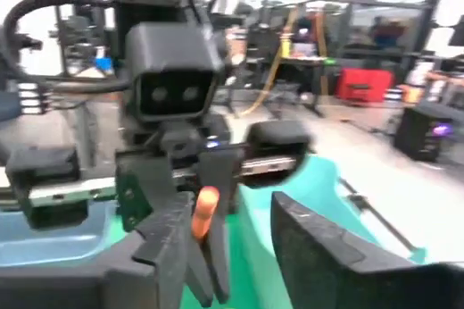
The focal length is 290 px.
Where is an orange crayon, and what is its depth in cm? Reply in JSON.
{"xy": [207, 200], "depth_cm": 14.7}
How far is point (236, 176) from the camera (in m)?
0.184
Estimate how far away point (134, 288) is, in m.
0.043
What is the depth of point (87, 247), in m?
0.434
